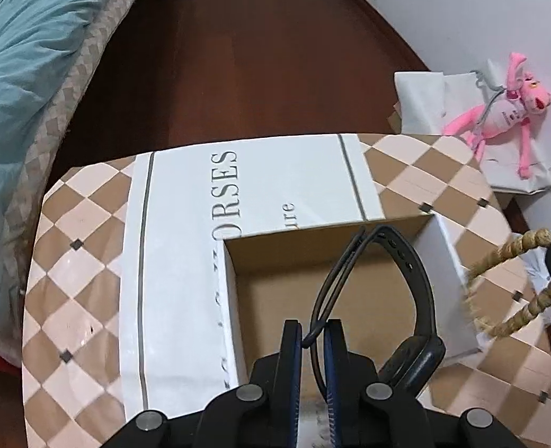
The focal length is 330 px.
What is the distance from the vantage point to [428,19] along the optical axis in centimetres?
97.9

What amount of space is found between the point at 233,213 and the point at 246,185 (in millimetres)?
37

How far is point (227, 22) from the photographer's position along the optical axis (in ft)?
4.562

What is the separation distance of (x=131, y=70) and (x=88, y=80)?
0.771 metres

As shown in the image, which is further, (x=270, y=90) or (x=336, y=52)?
(x=336, y=52)

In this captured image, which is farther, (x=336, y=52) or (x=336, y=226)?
(x=336, y=52)

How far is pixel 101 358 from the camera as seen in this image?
0.820 ft

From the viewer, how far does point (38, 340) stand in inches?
9.96

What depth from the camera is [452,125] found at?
72.3 cm

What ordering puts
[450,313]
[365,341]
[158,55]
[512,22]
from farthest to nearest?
[158,55]
[512,22]
[365,341]
[450,313]

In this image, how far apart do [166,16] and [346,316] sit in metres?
1.850

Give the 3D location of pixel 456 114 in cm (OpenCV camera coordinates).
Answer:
(50.5, -32.0, 78.4)

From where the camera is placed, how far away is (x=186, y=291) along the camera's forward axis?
0.932ft

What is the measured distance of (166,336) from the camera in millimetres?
263

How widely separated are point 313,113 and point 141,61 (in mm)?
822

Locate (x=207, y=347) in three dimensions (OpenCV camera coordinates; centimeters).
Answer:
(-6.0, 10.4, 25.9)

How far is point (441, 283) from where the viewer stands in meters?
0.242

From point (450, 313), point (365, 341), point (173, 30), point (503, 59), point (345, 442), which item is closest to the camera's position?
point (345, 442)

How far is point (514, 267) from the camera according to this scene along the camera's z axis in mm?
291

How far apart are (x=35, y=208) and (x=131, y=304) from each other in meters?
0.275

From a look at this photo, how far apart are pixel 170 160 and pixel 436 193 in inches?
12.09

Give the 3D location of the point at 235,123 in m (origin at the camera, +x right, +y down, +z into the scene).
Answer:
(-0.133, -0.323, 1.015)

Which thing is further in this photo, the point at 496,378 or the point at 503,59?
the point at 503,59
